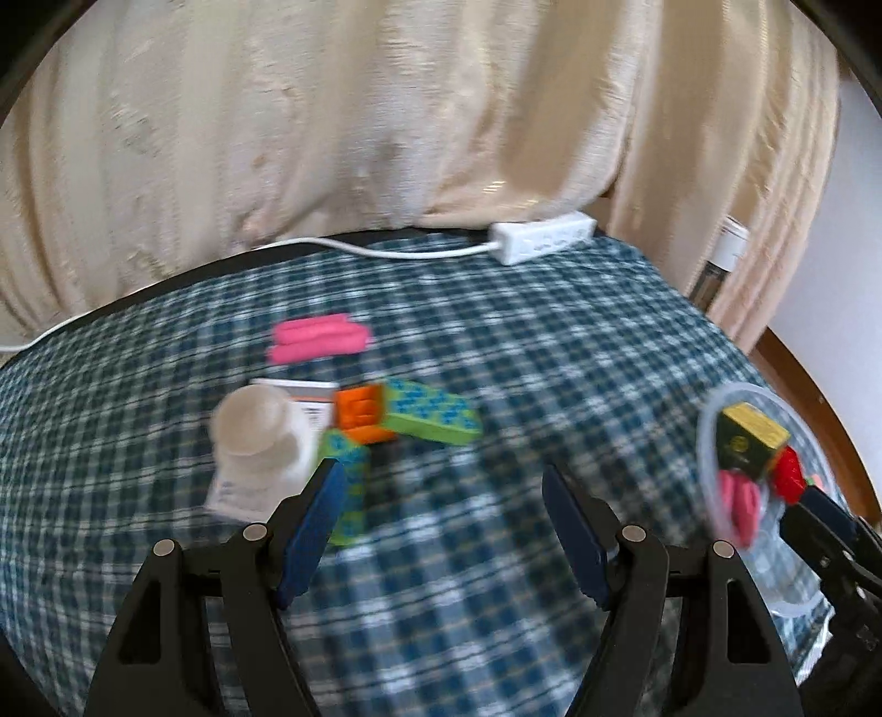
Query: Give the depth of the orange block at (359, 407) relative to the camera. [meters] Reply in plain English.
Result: The depth of the orange block at (359, 407) is 0.20 m.
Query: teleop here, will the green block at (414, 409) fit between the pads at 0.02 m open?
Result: no
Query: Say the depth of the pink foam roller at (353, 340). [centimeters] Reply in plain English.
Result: The distance between the lens and the pink foam roller at (353, 340) is 25 cm.
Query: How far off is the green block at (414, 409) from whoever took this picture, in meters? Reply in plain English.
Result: The green block at (414, 409) sits 0.19 m from the camera.
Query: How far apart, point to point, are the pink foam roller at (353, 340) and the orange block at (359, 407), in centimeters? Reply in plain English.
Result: The distance separating the pink foam roller at (353, 340) and the orange block at (359, 407) is roughly 7 cm.
